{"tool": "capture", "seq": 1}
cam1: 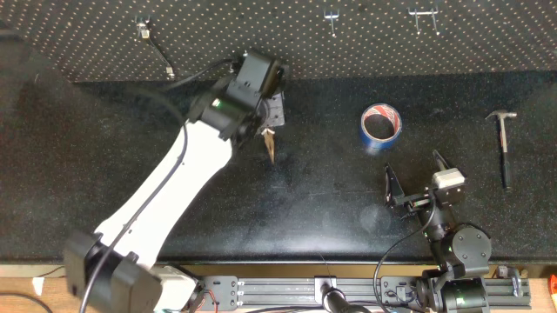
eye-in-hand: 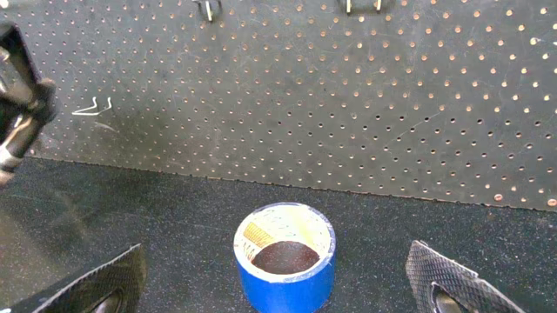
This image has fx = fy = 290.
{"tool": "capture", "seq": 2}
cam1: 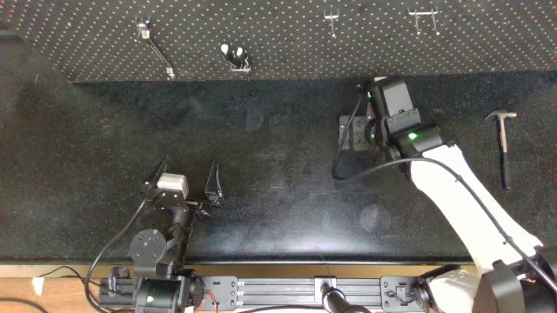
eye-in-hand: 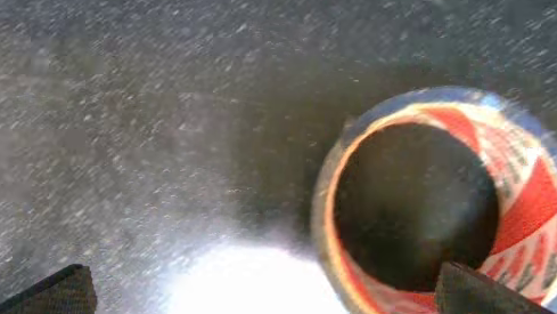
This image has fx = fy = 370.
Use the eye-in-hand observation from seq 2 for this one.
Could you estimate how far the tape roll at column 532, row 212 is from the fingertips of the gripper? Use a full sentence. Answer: The gap between the jaw tips and the tape roll at column 532, row 212 is about 10.4cm.
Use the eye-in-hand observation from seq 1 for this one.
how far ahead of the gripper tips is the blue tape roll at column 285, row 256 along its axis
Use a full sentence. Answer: Looking down the gripper's axis, the fingertips are behind the blue tape roll at column 285, row 256 by 13.8cm.
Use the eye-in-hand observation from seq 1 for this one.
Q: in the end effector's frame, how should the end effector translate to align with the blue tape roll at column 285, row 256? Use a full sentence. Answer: The planar move that aligns the end effector with the blue tape roll at column 285, row 256 is 0.6cm right and 15.3cm down.
